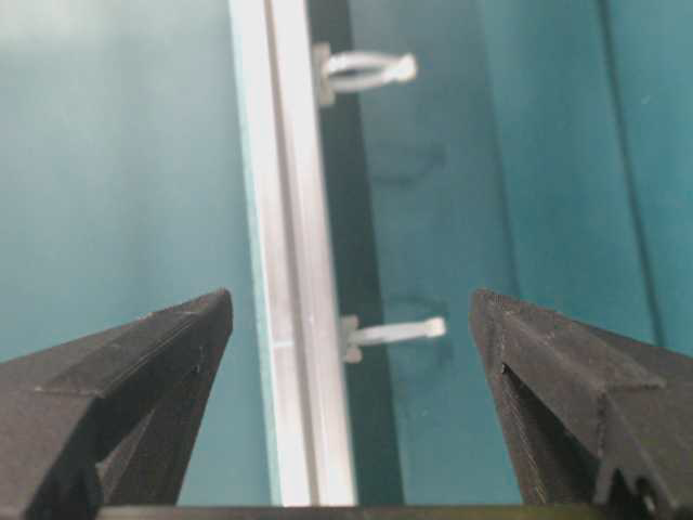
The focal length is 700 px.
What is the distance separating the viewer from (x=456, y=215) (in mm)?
358

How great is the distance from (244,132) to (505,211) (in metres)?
0.14

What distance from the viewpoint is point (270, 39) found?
32.0cm

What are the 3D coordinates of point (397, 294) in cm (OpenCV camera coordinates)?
(2.8, 1.2, 35.1)

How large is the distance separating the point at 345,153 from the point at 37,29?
6.86 inches

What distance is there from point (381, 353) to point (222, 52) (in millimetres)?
175

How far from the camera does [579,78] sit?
14.61 inches

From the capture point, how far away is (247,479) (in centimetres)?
33.8

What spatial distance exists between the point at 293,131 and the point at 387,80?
0.07 meters

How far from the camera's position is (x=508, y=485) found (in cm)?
34.0

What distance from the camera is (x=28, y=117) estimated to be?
1.176 ft

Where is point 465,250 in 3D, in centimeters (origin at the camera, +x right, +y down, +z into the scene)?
(6.2, -1.0, 35.4)

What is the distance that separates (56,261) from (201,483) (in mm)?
129

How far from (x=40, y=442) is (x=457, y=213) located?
298 mm

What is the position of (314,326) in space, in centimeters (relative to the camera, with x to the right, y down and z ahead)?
(-1.2, 2.4, 30.0)

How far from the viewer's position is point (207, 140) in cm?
35.9

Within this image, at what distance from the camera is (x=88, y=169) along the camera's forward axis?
0.36 meters

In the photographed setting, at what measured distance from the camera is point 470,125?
0.37 metres
